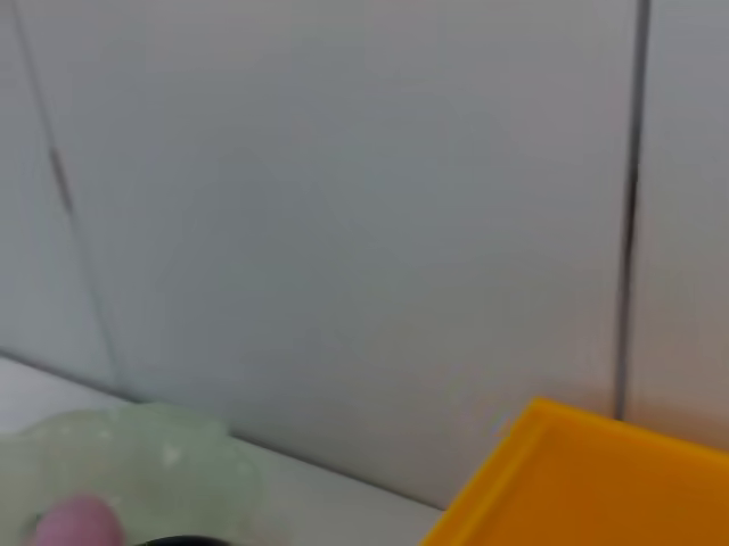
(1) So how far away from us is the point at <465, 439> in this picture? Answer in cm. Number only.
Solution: 41.0
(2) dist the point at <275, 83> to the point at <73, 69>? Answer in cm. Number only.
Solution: 15.4
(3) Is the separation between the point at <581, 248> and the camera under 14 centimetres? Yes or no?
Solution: No.
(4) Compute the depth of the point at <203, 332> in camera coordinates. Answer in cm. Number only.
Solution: 49.5
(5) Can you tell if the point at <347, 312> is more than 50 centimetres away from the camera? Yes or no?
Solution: No.
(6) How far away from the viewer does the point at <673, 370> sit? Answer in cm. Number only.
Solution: 32.2
